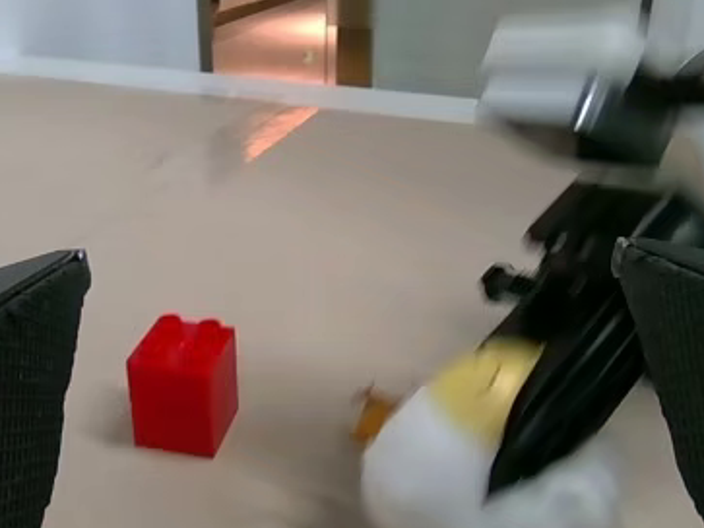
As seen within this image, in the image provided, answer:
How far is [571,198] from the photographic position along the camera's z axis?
9.88 inches

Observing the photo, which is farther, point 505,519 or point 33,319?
point 505,519

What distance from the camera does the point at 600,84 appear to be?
0.187 meters

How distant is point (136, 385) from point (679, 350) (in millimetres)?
209

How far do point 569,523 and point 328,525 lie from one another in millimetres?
80

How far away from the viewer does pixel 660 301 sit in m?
0.095

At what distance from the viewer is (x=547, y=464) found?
0.659 ft

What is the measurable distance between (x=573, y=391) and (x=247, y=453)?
0.416 ft

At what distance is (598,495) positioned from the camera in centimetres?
20.3

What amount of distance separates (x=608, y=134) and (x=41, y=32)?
858 millimetres

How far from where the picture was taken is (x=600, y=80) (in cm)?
18.7

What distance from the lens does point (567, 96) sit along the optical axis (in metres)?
0.187

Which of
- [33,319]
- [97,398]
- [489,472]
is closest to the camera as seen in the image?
[33,319]

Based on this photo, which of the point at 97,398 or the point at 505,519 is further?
the point at 97,398

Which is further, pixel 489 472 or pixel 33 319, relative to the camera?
pixel 489 472

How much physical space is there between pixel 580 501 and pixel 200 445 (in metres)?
0.132

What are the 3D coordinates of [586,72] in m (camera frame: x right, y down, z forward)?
(0.056, -0.046, 0.187)

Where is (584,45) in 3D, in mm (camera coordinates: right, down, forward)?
(56, -53, 187)

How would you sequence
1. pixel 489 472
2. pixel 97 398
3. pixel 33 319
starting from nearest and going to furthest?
pixel 33 319, pixel 489 472, pixel 97 398

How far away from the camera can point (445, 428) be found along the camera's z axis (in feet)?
0.662

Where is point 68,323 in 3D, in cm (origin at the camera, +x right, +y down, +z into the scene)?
(-3.6, 0.7, 9.3)

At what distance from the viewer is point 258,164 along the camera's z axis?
0.558m
